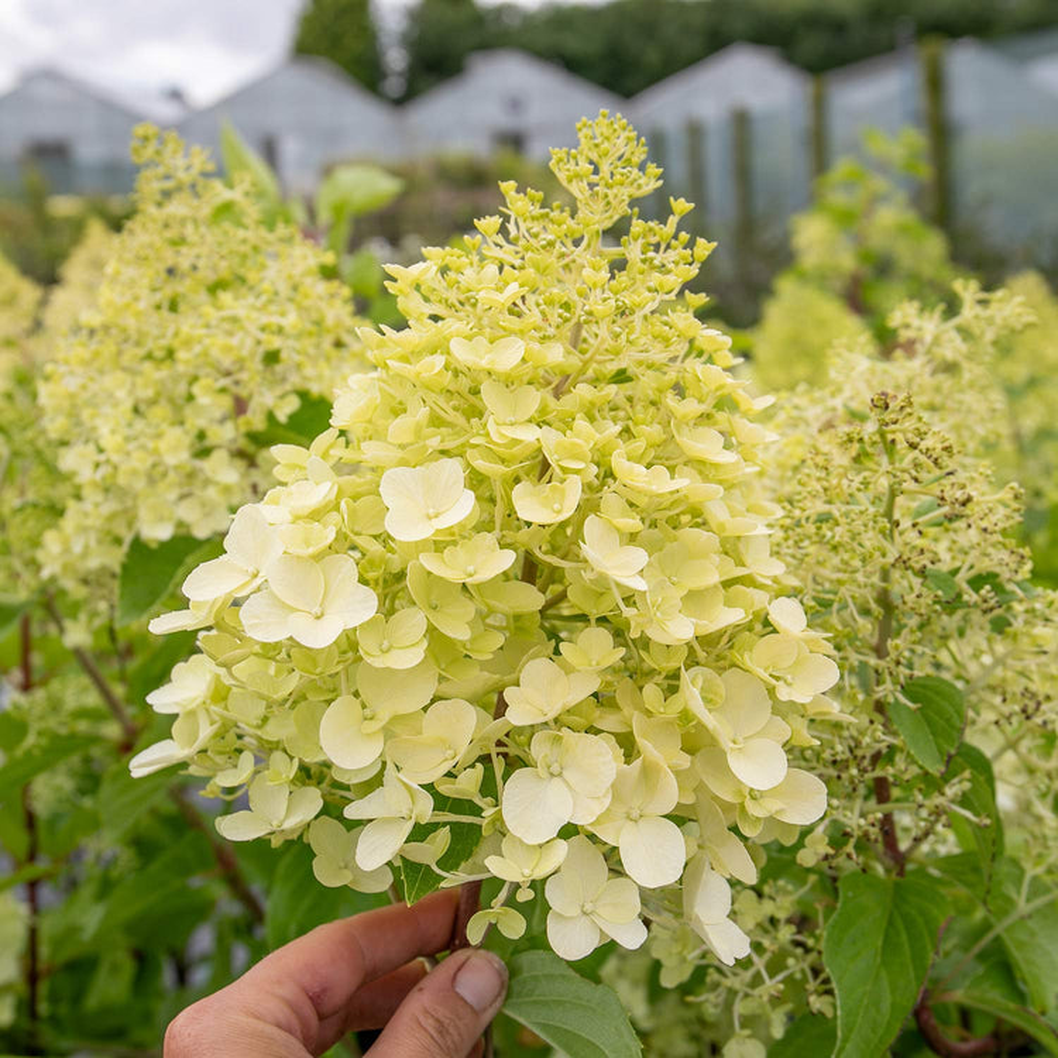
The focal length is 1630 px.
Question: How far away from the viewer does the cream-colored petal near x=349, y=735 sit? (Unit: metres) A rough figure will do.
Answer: 0.37 m.

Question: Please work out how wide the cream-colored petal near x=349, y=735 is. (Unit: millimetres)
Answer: 14 mm.

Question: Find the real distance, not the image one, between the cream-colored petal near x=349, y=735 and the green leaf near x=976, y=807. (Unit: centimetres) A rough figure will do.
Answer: 17 cm.

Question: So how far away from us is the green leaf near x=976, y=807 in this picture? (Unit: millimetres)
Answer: 432 mm.

